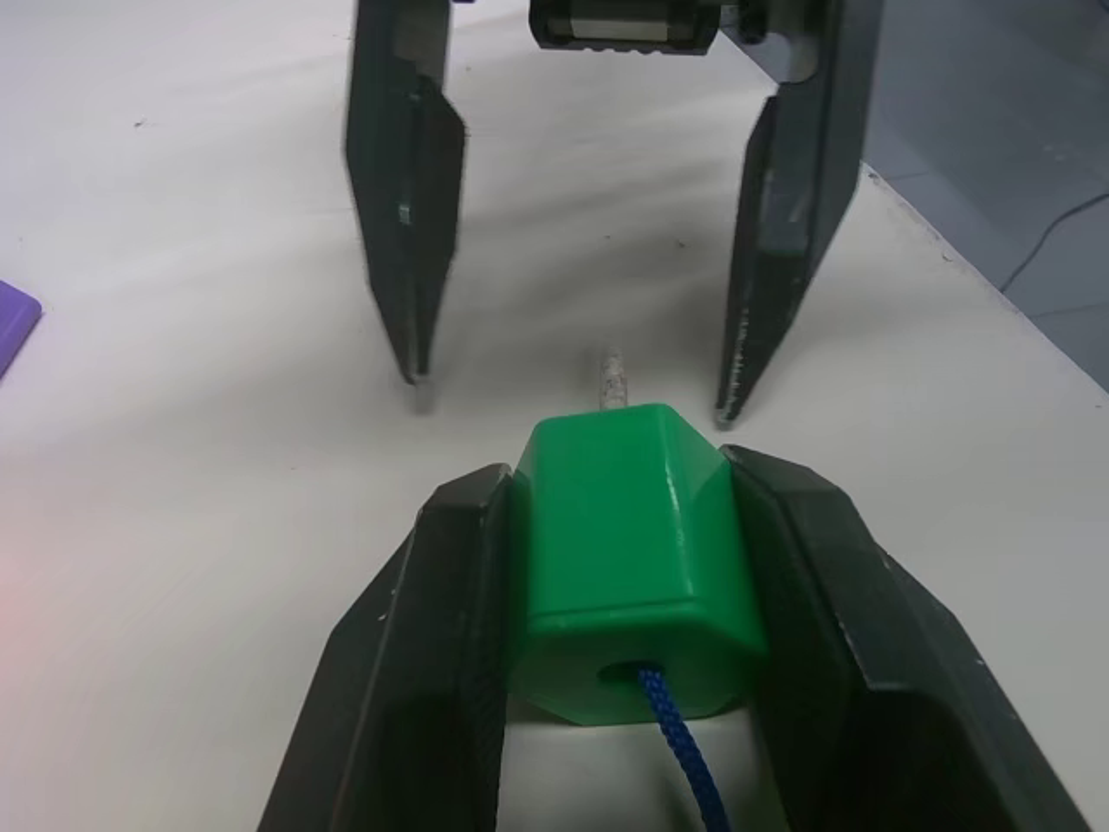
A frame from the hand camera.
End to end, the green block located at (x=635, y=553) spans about 39 millimeters.
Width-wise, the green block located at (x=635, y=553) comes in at 27 millimeters.
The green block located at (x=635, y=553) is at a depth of 73 millimeters.
